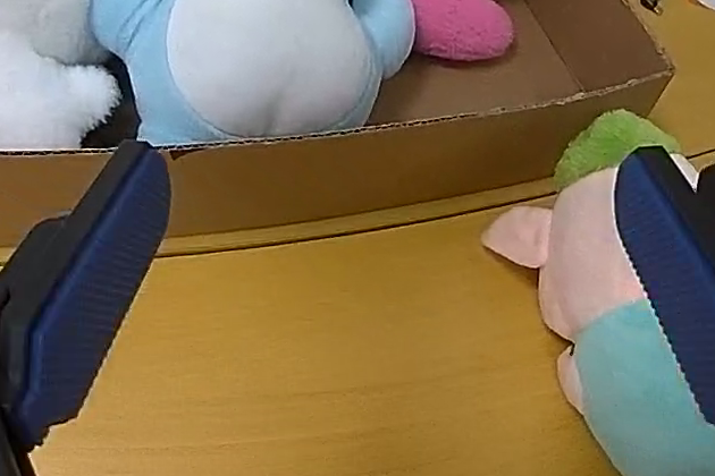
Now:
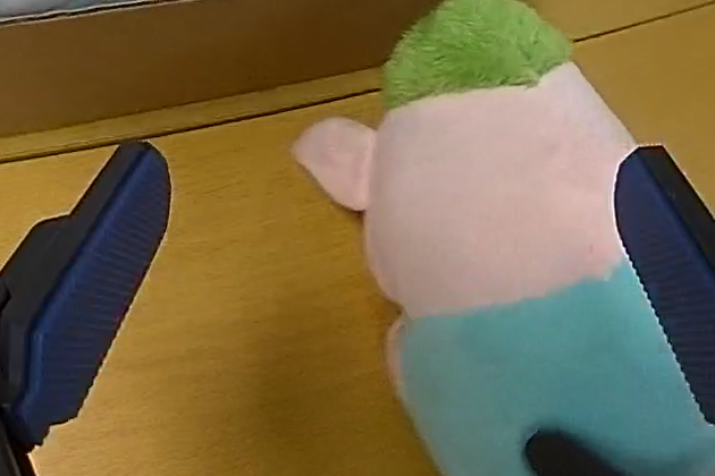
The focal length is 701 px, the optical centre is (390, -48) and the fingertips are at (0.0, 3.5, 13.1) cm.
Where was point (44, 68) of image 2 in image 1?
[311, 172]
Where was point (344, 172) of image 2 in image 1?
[527, 243]
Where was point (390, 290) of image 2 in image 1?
[564, 320]
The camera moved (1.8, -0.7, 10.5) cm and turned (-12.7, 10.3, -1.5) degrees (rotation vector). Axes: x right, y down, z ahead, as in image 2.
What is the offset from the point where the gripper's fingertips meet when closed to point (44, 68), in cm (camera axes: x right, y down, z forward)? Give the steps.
In image 1: (311, 172)
Lens distortion: too large to triangulate
Depth by eye ≈ 19.9 cm
Right of the camera ≈ -10.9 cm
Down from the camera ≈ 3.6 cm
Offset = (right, down, depth) − fingertips = (-10.9, 3.6, 19.9) − (0.0, 3.5, 13.1) = (-10.9, 0.1, 6.8) cm
Between the fingers? no
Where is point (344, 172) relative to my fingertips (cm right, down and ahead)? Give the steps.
In image 1: (527, 243)
Lens distortion: too large to triangulate
Depth by eye ≈ 24.8 cm
Right of the camera ≈ -1.7 cm
Down from the camera ≈ 8.1 cm
Offset = (right, down, depth) − fingertips = (-1.7, 8.1, 24.8) − (0.0, 3.5, 13.1) = (-1.7, 4.6, 11.7) cm
Between the fingers? no
